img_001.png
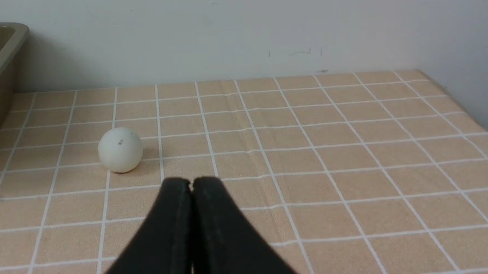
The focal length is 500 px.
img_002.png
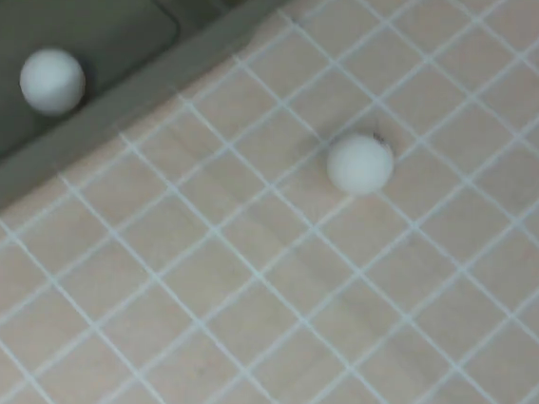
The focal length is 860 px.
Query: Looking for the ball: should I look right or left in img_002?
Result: left
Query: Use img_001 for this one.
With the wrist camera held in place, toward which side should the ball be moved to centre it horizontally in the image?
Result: right
